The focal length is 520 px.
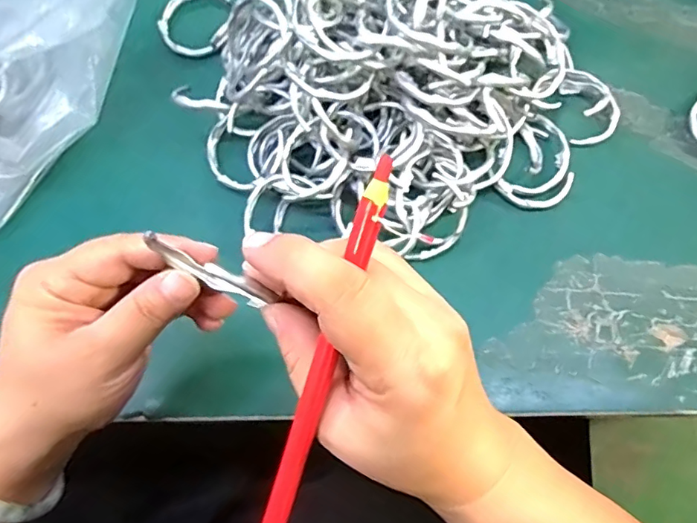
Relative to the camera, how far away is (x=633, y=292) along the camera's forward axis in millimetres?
312

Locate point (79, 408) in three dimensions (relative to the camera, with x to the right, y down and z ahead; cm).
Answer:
(-11.7, 6.7, 25.4)

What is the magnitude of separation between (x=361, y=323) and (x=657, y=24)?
15.58 inches

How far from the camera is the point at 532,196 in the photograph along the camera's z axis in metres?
0.347

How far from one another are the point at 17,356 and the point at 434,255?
221mm

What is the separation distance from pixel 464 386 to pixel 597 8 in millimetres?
377

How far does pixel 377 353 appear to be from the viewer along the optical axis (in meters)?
0.163

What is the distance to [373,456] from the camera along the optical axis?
0.605 feet

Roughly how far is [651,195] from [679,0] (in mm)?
186

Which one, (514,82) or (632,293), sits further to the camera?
(514,82)

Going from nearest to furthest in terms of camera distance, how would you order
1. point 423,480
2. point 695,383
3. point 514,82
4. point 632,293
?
point 423,480, point 695,383, point 632,293, point 514,82

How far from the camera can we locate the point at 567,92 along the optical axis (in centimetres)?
37.7

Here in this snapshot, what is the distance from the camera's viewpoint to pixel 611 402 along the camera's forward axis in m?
0.291

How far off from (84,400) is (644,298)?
12.33 inches

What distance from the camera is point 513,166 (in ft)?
1.187

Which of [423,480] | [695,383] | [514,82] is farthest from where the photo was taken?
[514,82]

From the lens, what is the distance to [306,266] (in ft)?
0.545

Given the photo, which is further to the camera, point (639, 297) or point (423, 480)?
point (639, 297)

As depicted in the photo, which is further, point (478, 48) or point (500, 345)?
point (478, 48)

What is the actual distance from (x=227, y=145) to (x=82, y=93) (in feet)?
0.308

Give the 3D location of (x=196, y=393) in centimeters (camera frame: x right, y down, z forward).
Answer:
(-9.0, 8.2, 33.6)

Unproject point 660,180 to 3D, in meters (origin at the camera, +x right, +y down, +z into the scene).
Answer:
(0.219, -0.057, 0.338)

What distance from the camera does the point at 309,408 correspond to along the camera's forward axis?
0.191 metres
